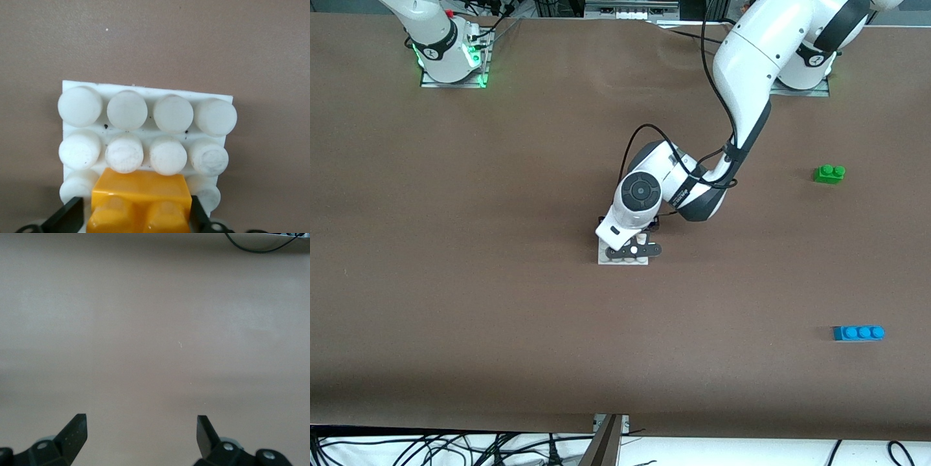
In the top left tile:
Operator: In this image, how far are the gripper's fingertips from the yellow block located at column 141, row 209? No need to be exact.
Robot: 4 centimeters.
